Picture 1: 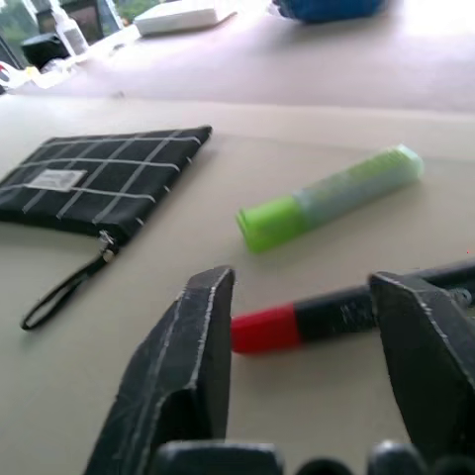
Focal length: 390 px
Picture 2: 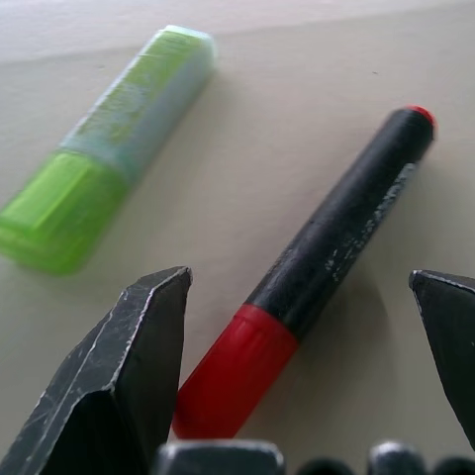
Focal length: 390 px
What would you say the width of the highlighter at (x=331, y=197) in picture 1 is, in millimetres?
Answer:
Probably around 23 millimeters.
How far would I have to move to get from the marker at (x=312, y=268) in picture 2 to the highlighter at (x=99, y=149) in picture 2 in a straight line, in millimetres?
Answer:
Roughly 75 millimeters.
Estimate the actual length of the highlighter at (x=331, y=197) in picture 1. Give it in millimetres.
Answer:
It comes to about 107 millimeters.
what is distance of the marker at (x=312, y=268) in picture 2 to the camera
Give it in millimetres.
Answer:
Depth: 106 millimeters.
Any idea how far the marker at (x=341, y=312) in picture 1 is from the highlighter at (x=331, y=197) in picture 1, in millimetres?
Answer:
approx 71 millimeters
